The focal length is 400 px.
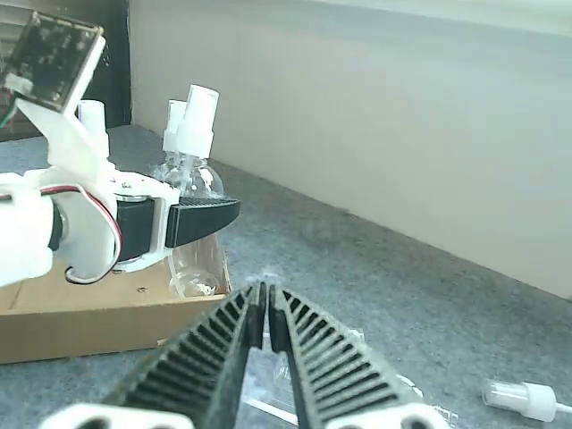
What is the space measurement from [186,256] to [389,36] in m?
0.318

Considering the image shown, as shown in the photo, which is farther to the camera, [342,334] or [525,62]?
[525,62]

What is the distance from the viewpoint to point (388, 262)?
0.428 m

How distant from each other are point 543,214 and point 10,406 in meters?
0.456

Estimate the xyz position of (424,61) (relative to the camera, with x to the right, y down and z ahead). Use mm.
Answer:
(132, -159, 418)

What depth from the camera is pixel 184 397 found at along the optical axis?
0.081 m

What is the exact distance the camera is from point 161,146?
2.160 ft

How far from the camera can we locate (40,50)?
162 mm

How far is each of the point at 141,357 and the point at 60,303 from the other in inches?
3.39

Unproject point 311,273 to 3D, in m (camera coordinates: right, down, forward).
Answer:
(0.015, 0.056, 0.389)

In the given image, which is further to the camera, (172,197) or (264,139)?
(264,139)

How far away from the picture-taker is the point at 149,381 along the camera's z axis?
0.272 feet

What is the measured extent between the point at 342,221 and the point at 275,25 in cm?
25.9

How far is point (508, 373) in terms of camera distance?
30.7 cm

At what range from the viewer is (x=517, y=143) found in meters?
0.393

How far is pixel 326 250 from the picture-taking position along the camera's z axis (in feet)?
1.418

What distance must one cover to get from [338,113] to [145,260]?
13.53 inches

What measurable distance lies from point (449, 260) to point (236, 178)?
307 mm

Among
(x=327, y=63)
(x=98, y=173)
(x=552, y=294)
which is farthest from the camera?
(x=327, y=63)

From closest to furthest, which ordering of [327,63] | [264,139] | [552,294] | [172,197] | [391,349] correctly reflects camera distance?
1. [172,197]
2. [391,349]
3. [552,294]
4. [327,63]
5. [264,139]

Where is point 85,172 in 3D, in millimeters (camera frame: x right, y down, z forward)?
(-98, -20, 187)

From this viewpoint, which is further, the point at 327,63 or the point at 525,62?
the point at 327,63

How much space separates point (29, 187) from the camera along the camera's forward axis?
179 millimetres
